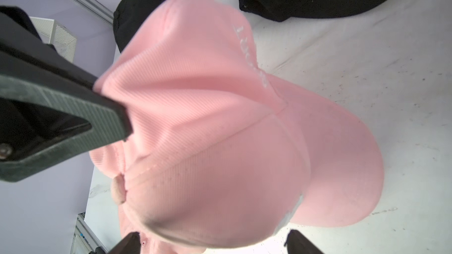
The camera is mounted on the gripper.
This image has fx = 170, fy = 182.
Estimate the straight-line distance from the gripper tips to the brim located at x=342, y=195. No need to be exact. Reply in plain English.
183 mm.
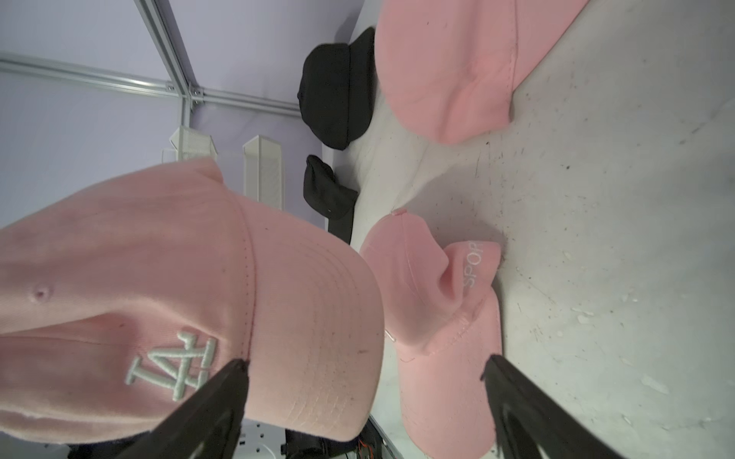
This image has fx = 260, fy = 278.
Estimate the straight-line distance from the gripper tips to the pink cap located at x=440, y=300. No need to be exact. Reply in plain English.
111 mm.
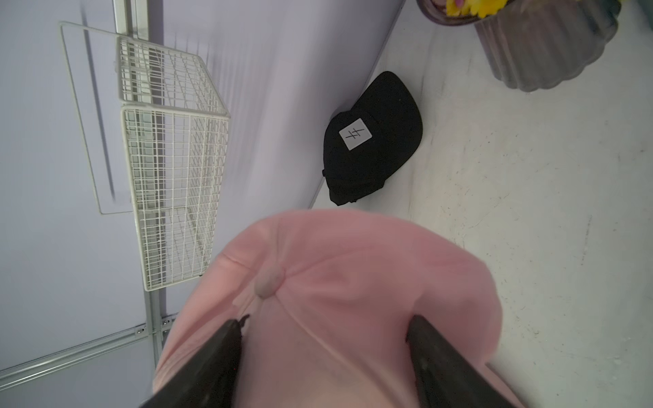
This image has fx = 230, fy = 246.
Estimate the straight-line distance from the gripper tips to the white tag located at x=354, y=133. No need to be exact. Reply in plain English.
399 mm.
